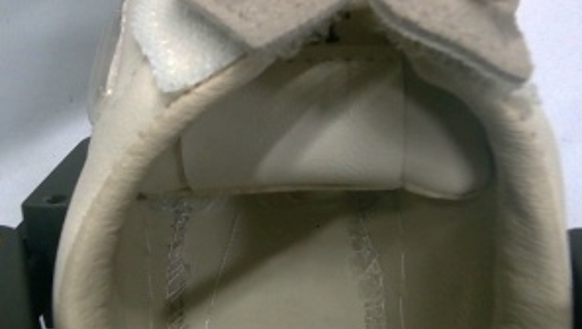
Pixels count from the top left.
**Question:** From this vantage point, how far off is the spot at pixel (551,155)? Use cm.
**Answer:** Roughly 4.9 cm.

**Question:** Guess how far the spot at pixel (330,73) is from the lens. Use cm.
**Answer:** Roughly 5.5 cm.

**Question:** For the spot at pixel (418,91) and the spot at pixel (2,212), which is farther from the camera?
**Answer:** The spot at pixel (2,212).

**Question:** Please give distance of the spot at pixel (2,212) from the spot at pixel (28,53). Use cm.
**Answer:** Roughly 4.6 cm.

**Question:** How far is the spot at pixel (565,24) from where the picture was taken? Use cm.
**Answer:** Roughly 13.7 cm.

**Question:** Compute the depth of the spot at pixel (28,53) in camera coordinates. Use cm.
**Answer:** Roughly 11.2 cm.

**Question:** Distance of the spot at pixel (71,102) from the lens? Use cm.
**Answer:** Roughly 11.0 cm.

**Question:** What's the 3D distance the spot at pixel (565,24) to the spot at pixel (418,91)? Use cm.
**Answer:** Roughly 11.0 cm.

